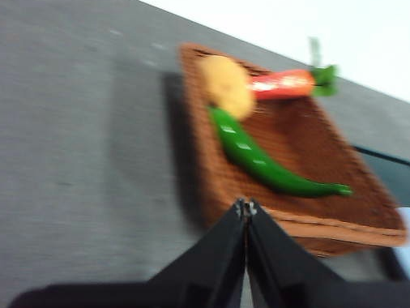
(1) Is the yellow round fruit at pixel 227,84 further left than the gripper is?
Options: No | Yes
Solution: Yes
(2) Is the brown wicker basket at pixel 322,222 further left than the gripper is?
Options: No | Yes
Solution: No
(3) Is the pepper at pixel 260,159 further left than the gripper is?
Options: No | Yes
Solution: No
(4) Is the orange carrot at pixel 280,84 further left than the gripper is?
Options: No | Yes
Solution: No
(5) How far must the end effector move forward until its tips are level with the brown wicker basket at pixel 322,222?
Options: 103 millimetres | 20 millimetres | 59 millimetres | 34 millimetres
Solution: 103 millimetres
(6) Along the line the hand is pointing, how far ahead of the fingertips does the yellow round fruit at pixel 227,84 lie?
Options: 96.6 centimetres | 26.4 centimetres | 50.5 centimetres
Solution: 26.4 centimetres
